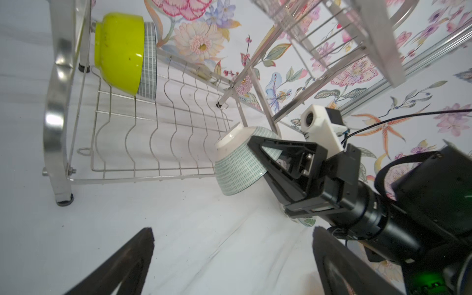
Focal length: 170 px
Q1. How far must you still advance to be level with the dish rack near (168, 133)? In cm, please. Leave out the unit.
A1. 26.7

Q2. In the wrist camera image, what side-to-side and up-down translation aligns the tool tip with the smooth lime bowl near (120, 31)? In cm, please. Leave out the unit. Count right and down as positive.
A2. -14.5, -11.4

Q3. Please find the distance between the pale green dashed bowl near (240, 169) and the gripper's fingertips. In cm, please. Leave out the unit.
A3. 10.8

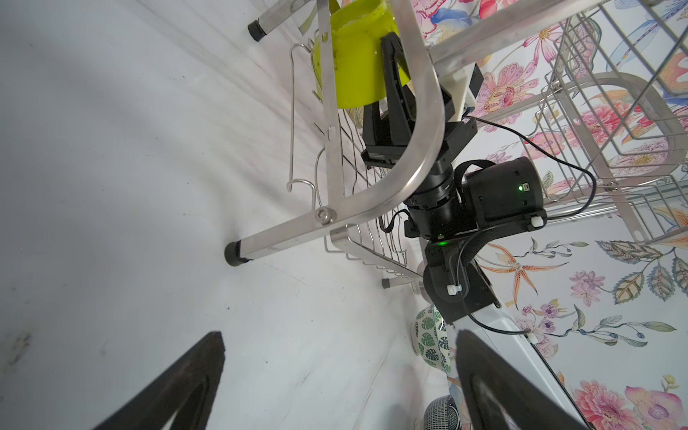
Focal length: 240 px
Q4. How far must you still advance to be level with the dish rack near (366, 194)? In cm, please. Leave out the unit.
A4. 5.2

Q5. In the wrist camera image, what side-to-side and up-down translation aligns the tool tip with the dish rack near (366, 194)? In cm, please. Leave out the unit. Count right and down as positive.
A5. 1.5, -3.9

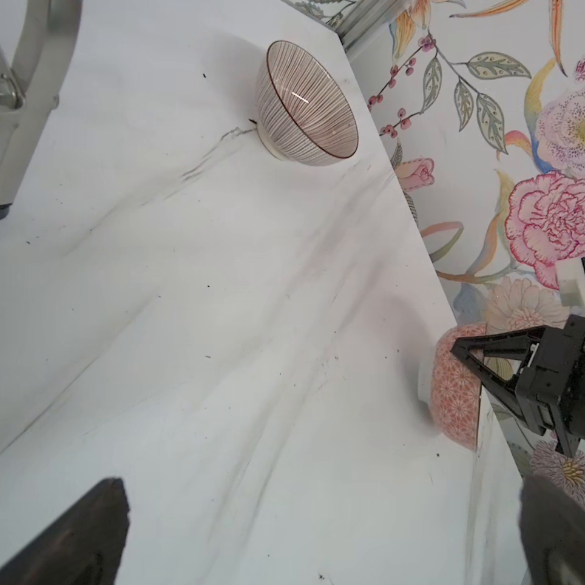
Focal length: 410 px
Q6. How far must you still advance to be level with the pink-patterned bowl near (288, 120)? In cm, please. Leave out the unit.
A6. 29.0

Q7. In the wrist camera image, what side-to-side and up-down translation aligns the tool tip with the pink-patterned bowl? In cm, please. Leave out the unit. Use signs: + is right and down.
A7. -2.6, -4.1

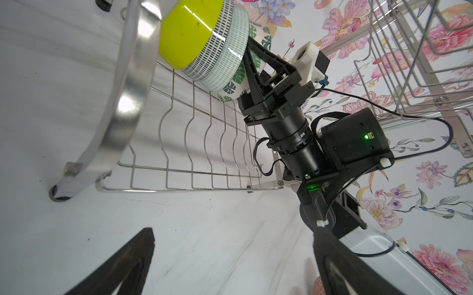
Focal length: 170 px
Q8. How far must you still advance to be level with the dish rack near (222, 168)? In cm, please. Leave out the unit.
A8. 21.4

